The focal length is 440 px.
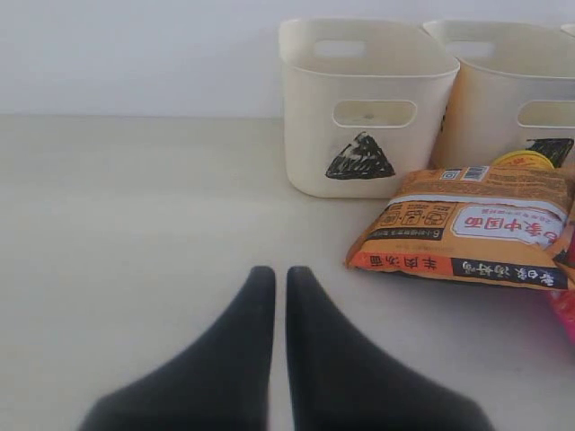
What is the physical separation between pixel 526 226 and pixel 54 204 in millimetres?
431

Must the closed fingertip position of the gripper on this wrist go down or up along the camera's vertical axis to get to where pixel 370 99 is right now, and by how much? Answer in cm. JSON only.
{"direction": "up", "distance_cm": 11.9}

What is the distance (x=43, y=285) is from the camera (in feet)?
1.18

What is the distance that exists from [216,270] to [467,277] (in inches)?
7.80

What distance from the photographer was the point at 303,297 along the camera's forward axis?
96 millimetres

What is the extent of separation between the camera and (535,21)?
0.62 meters

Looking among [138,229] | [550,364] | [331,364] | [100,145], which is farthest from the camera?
[100,145]

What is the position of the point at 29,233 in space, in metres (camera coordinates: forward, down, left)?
(0.416, 0.035, 0.239)

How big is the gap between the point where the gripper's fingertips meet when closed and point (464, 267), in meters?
0.23

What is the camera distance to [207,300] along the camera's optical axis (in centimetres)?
35.0

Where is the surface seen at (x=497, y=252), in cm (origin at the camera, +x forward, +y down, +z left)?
(30.7, 3.9, -14.6)

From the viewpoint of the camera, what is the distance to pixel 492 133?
44.6cm

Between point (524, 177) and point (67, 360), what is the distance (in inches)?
14.56

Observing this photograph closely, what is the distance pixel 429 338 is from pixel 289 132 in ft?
0.77

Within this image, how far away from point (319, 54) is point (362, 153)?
23.6 centimetres

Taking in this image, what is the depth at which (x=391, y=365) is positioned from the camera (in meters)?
0.07

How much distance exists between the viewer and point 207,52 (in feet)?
2.00

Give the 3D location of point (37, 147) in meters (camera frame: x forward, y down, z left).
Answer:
(0.562, -0.060, 0.313)

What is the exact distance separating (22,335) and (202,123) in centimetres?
38.7

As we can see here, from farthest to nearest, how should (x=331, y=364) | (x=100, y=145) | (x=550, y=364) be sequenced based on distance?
(x=100, y=145)
(x=550, y=364)
(x=331, y=364)

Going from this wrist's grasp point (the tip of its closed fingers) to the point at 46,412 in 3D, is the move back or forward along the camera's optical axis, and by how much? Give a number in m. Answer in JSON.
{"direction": "forward", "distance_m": 0.152}

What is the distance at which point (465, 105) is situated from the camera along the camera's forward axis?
0.45 meters

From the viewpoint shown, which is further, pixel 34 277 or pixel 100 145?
pixel 100 145

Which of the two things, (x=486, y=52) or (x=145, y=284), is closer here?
(x=145, y=284)

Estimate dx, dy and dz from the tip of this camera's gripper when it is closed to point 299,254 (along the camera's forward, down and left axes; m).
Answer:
(0.279, 0.022, -0.011)

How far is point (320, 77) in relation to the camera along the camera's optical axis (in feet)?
1.28

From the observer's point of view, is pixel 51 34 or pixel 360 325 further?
pixel 51 34
